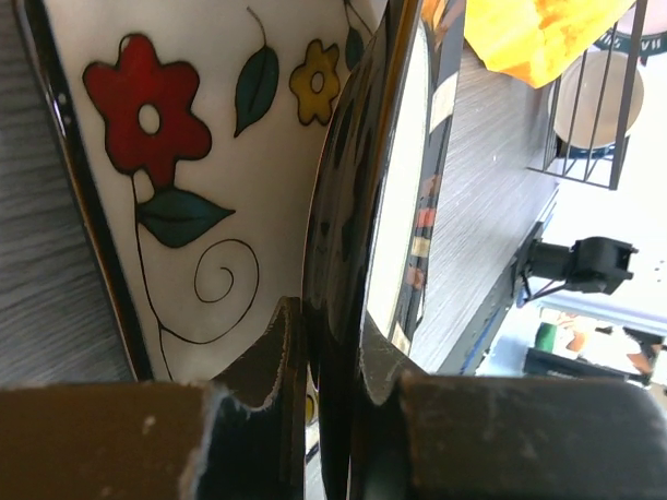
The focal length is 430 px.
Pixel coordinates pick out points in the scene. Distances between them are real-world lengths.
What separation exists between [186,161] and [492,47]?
268mm

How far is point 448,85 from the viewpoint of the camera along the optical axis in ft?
0.734

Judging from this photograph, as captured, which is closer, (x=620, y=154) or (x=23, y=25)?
(x=23, y=25)

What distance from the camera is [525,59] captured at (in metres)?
0.356

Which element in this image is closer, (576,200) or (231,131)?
(231,131)

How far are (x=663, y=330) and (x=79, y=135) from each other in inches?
44.26

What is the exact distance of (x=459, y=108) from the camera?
0.346 meters

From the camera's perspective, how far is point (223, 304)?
156 mm

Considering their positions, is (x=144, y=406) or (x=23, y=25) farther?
(x=23, y=25)

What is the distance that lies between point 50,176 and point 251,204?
6.6 cm

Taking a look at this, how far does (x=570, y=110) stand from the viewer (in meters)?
0.568

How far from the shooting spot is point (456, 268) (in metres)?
0.428

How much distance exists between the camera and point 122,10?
3.99 inches

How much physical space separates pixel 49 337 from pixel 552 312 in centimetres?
123.7

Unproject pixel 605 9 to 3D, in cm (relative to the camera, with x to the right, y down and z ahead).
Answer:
(18.8, -16.7, 29.5)

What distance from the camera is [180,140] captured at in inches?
5.01

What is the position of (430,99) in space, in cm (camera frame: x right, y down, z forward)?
(4.9, -7.5, 21.4)

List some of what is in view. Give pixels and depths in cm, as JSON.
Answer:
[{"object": "square cream floral plate", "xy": [171, 177], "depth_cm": 12.7}]
